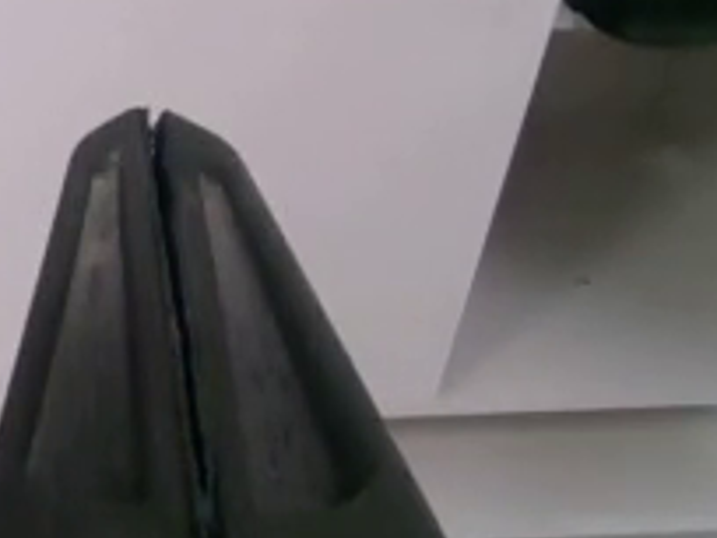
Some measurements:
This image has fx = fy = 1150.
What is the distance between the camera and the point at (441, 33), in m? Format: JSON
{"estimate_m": 0.479}

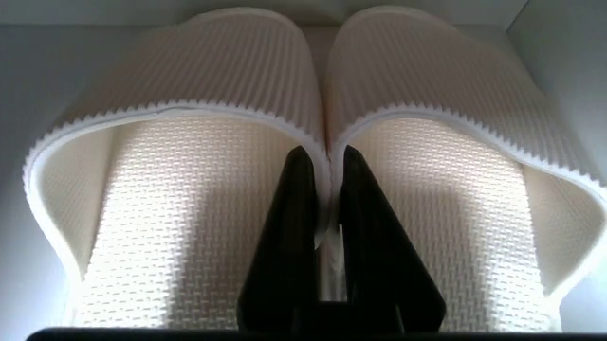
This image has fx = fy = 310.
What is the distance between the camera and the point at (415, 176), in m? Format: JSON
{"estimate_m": 0.155}

